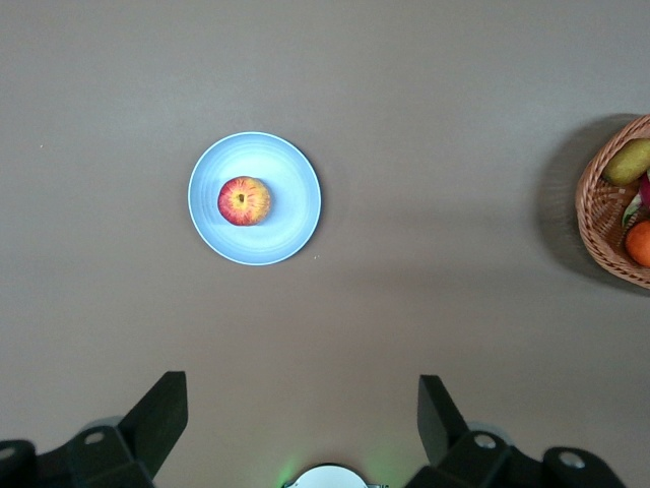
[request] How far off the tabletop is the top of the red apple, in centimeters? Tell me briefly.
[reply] Its top is 6.4 centimetres up.
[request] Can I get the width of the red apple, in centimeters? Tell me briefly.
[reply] That'd be about 7.4 centimetres.
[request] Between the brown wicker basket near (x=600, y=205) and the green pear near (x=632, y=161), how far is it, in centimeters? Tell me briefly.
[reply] Close to 7.3 centimetres.
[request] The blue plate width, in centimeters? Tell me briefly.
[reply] Approximately 19.9 centimetres.
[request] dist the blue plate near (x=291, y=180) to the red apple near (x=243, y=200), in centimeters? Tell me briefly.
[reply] They're about 8.6 centimetres apart.
